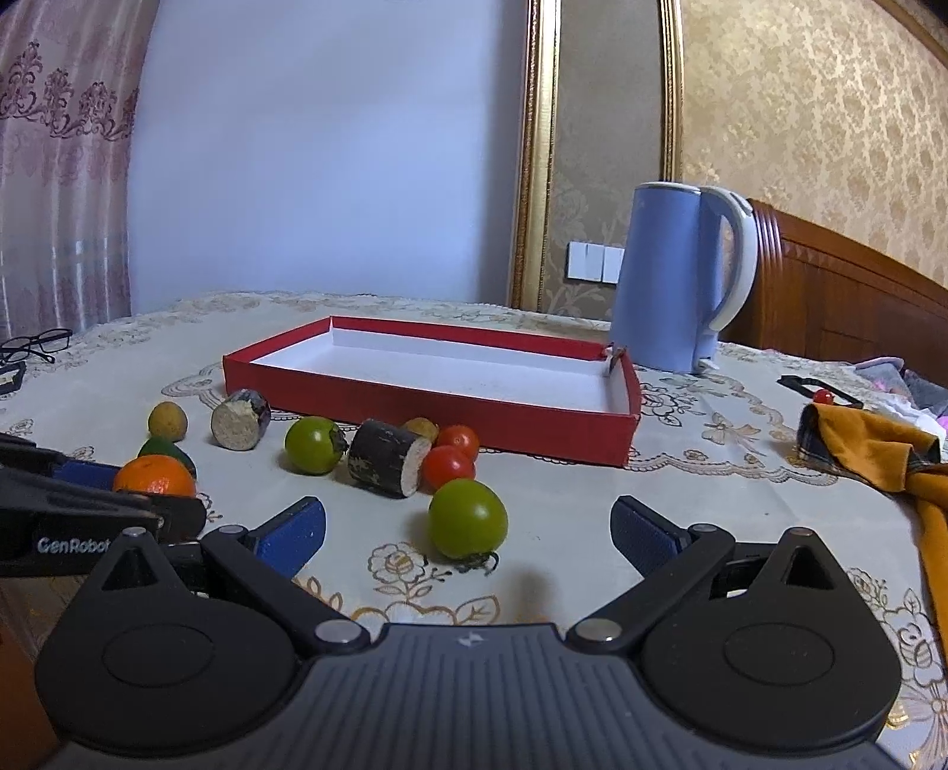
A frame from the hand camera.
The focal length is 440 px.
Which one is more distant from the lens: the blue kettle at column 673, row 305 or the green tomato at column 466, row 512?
My answer is the blue kettle.
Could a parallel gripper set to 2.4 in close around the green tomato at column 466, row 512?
yes
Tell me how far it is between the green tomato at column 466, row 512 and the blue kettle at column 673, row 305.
I'd say 0.415 m.
